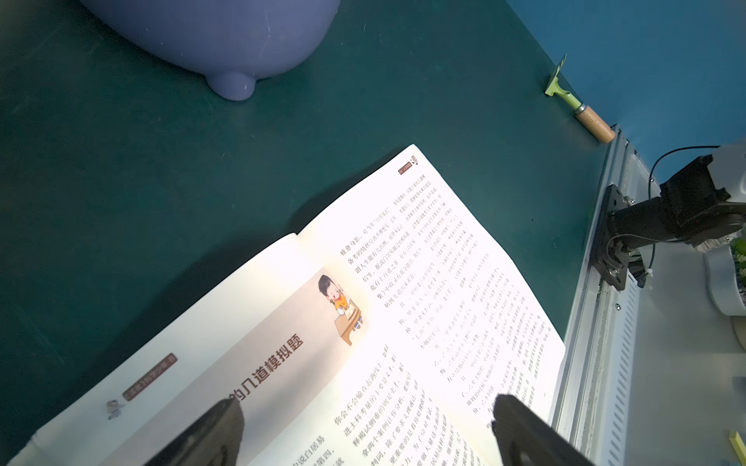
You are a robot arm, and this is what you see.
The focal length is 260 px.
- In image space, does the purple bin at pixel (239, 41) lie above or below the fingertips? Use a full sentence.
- In the photo, the purple bin at pixel (239, 41) is above the fingertips.
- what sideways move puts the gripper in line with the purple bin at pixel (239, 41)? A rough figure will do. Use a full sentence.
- The off-center distance of the purple bin from the gripper centerline is 8 centimetres to the left.
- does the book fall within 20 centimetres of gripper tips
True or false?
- true
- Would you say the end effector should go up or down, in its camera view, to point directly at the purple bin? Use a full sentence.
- To be aimed dead at the purple bin, I should move in my camera view up.
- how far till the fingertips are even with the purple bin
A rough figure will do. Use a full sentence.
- The approach-axis offset between the TCP and the purple bin is 14 centimetres.
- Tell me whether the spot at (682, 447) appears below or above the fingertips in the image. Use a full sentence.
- In the image, the spot at (682, 447) is below the fingertips.
